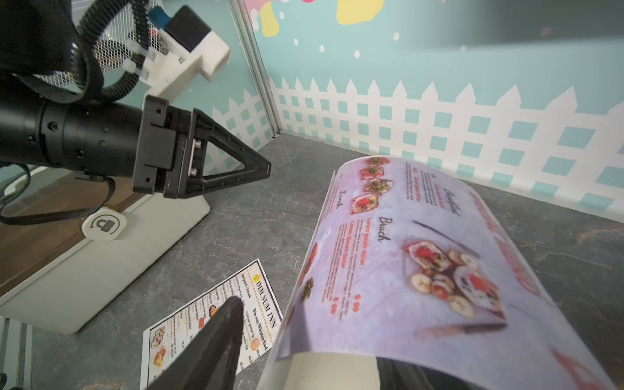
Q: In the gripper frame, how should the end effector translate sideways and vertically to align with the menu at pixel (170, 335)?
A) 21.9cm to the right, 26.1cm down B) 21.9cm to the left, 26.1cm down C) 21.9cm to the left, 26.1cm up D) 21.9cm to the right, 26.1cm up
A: B
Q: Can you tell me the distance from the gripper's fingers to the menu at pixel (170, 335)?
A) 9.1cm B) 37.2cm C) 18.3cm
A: B
